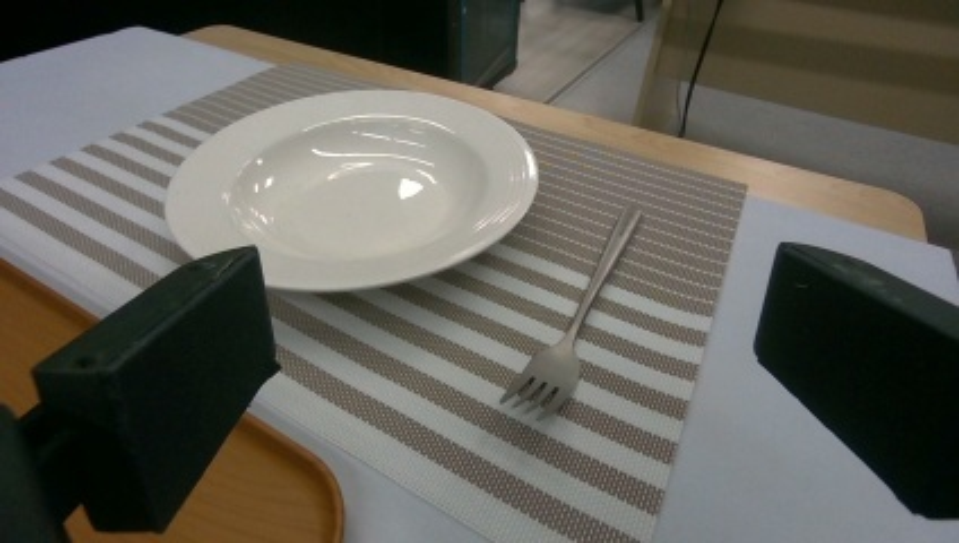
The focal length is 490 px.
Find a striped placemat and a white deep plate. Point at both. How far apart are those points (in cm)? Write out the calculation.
Striped placemat: pixel (632, 374), depth ≈ 23.3 cm
White deep plate: pixel (351, 184), depth ≈ 33.4 cm
Difference in the image plane ≈ 19.2 cm
Depth difference = 33.4 - 23.3 = 10.1 cm
Straight-line distance = √(difference in the image plane² + depth difference²) = √(19.2² + 10.1²) = 21.7 cm
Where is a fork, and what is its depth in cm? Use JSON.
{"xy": [566, 345], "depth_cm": 24.2}
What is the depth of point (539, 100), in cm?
207.9
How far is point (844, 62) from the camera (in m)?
1.159
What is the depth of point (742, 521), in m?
0.185
